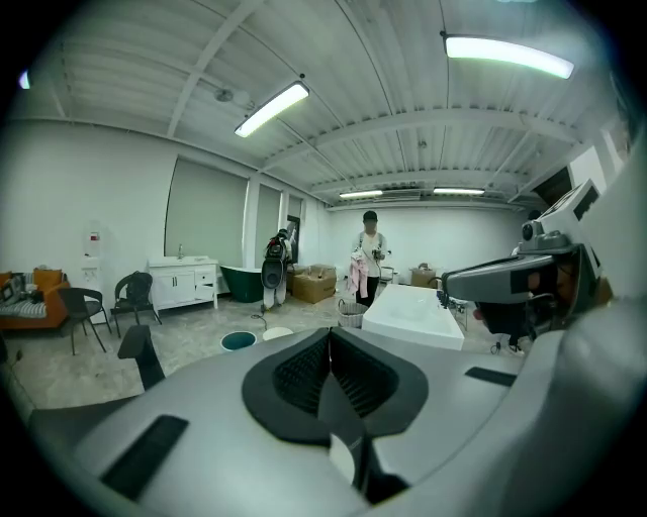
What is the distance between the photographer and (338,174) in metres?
3.508

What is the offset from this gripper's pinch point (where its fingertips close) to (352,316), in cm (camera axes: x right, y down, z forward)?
(26.4, 58.9, 141.0)

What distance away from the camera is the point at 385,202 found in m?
4.340

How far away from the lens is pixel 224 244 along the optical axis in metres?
2.744

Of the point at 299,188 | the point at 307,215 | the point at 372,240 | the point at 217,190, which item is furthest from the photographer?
the point at 307,215

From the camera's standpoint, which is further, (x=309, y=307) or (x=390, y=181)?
(x=390, y=181)

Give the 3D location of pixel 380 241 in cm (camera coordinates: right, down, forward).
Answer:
(71.8, -17.9, 195.0)

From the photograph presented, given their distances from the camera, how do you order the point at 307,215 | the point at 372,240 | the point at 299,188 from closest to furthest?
1. the point at 372,240
2. the point at 299,188
3. the point at 307,215

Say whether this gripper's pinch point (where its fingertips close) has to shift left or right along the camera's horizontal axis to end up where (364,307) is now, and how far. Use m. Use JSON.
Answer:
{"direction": "right", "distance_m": 0.473}

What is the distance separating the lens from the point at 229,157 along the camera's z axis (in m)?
2.292

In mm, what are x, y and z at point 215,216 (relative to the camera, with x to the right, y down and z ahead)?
(-2129, -749, 2530)

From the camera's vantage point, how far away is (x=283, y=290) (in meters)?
2.556

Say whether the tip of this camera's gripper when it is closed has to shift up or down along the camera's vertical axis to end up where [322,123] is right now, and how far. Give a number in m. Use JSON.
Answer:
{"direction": "up", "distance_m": 1.993}

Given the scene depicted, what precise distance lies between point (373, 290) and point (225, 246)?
285.7 centimetres

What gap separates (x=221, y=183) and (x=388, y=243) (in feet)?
15.533

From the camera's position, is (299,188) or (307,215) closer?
(299,188)

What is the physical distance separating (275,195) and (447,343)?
4253 millimetres

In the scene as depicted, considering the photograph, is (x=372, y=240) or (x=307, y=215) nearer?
(x=372, y=240)

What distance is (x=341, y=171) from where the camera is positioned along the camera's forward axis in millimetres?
3329

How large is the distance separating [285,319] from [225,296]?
4.953 feet

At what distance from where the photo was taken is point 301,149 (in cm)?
231.4

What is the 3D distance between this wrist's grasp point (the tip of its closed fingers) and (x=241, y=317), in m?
2.421

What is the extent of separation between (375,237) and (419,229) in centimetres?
319.0

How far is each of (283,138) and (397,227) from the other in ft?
12.984

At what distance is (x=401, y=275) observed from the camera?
4.490 meters

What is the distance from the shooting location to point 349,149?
2486 millimetres

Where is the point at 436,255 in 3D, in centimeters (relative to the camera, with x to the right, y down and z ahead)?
(326.7, 2.1, 397.9)
